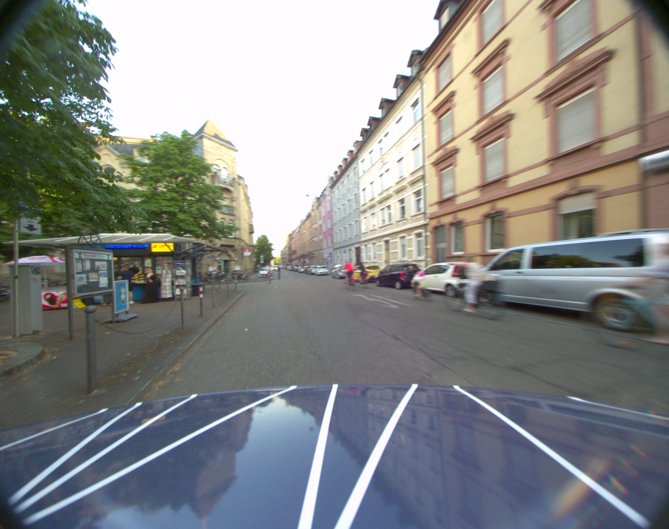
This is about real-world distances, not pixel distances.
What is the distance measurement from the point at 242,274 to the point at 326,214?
27.2 meters

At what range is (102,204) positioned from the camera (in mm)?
4569

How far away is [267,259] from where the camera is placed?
232 ft

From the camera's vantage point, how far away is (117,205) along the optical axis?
479cm

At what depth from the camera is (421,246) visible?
1869 centimetres

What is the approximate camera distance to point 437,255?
17.0 meters

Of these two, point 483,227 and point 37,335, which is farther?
point 483,227

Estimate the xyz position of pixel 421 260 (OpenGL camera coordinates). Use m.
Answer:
(6.66, 0.53, -18.21)

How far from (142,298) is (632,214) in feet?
59.5

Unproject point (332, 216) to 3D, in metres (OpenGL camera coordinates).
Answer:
(-0.54, 9.33, -43.29)

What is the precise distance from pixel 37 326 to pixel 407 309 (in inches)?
398

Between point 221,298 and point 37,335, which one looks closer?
point 37,335

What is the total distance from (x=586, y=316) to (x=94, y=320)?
13.8 meters

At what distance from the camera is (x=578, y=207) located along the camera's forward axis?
9063 millimetres

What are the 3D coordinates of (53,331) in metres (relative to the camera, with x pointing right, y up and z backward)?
(-7.74, -1.76, -6.45)

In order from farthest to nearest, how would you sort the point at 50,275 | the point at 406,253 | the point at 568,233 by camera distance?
1. the point at 50,275
2. the point at 406,253
3. the point at 568,233

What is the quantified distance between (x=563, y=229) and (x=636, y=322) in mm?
8002

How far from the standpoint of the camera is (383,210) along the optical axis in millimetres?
24713

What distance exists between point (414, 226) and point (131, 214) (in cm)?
1766

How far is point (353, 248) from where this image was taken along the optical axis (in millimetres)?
33452

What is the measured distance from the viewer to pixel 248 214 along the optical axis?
41.2 metres

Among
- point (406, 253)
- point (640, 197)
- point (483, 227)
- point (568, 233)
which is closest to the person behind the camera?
point (640, 197)

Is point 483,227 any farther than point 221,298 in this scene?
Yes
